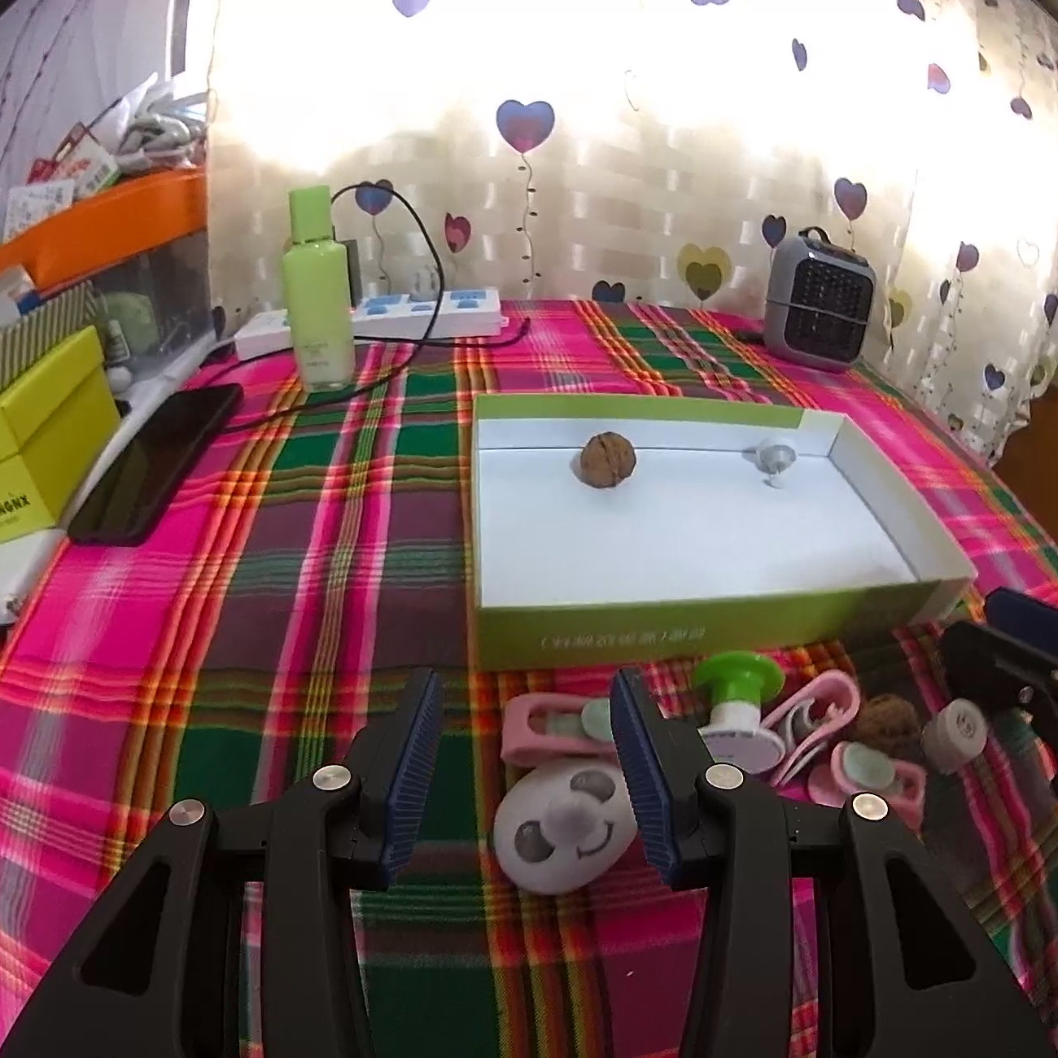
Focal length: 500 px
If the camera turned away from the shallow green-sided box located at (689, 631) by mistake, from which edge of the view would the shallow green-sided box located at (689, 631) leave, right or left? right
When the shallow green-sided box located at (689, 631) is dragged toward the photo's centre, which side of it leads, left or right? left
